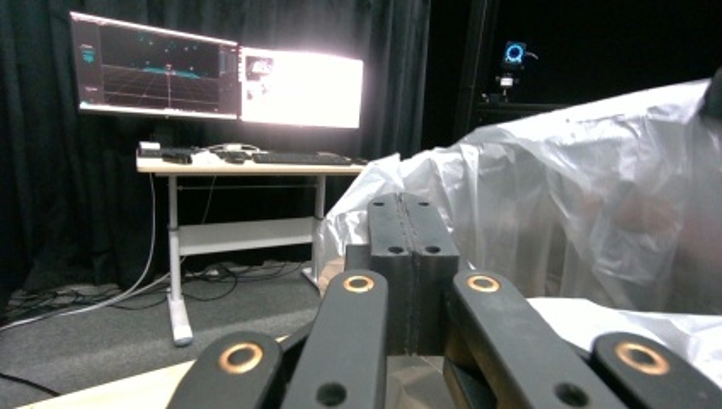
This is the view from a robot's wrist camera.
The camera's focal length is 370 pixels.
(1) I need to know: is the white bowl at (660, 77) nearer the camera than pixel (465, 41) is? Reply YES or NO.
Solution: This image doesn't seem to have a white bowl in it.
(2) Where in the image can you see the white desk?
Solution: (239, 171)
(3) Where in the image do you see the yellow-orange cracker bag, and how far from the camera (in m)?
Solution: I'd need a view that shows the yellow-orange cracker bag, and this one doesn't.
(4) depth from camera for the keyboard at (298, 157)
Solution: 1.68 meters
